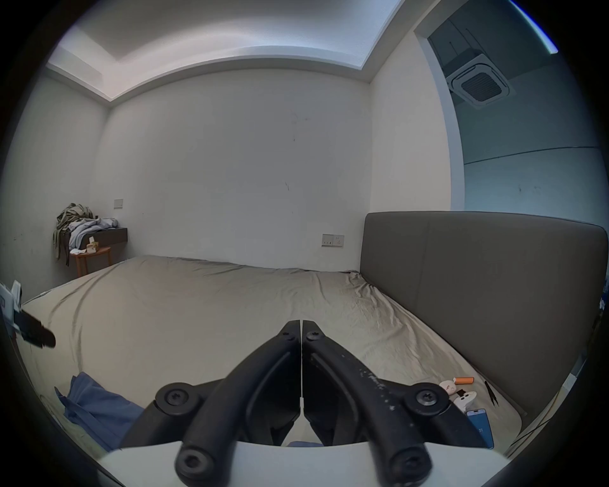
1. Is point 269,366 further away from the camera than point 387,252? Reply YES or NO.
NO
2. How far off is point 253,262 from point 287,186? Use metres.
0.65
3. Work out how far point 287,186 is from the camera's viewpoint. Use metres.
1.32
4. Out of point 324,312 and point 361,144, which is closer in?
point 324,312
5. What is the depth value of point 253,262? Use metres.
1.37
